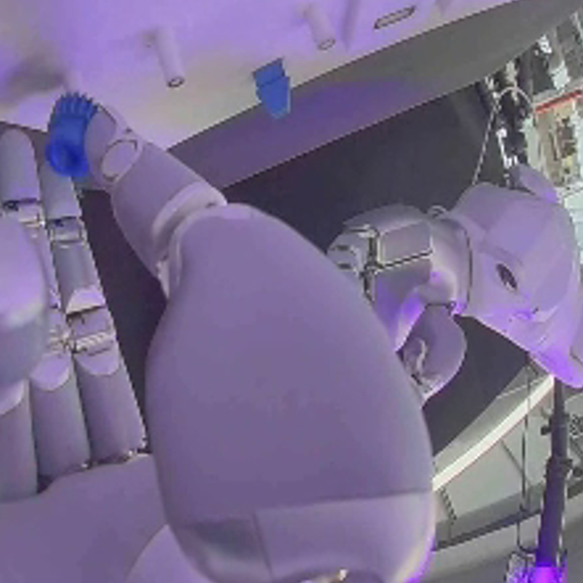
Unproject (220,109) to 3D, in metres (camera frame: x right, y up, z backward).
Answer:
(-0.049, 0.110, -0.252)

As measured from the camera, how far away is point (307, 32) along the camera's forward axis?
0.184 m

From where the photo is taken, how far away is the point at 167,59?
125 millimetres

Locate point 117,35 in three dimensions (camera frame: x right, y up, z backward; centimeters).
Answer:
(-6.2, 8.0, -11.1)

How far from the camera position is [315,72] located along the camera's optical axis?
0.253 m

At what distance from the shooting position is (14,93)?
0.341 feet

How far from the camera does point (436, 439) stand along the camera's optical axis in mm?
1439

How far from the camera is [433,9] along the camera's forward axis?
0.682 ft

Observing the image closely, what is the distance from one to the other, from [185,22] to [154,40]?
1.5 cm

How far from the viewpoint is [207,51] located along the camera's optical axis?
0.159 m

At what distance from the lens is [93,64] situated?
0.392ft

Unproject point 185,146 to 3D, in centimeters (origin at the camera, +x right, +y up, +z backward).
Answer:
(-9.2, 10.7, -30.5)

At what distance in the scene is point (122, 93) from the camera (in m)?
0.156
